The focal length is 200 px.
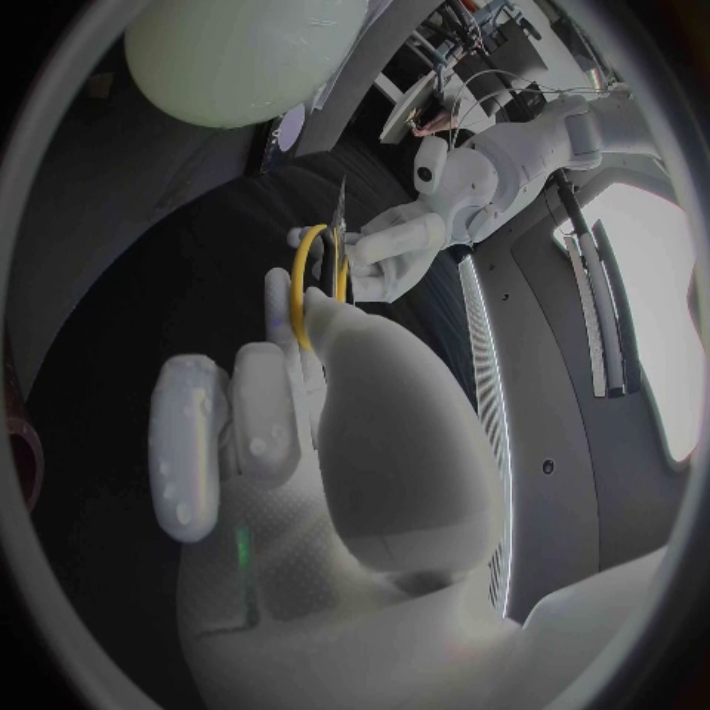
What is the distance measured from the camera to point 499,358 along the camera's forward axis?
1.42 m

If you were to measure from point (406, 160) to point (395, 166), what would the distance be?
5.64 inches

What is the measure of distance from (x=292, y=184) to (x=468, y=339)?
1820 millimetres

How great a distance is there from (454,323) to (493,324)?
422 mm

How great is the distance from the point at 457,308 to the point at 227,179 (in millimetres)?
2062

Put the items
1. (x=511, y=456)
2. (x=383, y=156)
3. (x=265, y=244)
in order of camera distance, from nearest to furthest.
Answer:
(x=265, y=244), (x=511, y=456), (x=383, y=156)

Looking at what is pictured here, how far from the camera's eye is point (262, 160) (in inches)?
11.03

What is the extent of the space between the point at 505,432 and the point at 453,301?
112.3 centimetres

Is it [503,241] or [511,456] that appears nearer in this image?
[511,456]

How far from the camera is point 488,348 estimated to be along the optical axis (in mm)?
1544

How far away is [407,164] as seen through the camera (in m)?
1.96

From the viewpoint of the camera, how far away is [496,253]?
6.365 ft

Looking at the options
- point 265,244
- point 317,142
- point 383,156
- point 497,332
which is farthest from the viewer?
point 383,156

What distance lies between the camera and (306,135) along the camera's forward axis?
0.37 metres

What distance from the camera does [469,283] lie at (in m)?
2.12

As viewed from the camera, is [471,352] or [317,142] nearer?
[317,142]

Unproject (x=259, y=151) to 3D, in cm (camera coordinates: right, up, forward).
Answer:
(-16.6, 29.8, 27.2)

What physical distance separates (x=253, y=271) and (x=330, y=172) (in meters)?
0.98

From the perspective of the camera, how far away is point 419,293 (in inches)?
53.89

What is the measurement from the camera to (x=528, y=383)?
1.11m

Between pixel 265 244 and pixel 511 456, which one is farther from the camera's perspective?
pixel 511 456

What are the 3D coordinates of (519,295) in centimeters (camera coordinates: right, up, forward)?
(163.0, 45.0, 146.5)

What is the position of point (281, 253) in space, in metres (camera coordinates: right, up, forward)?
(-0.257, 0.302, 0.689)
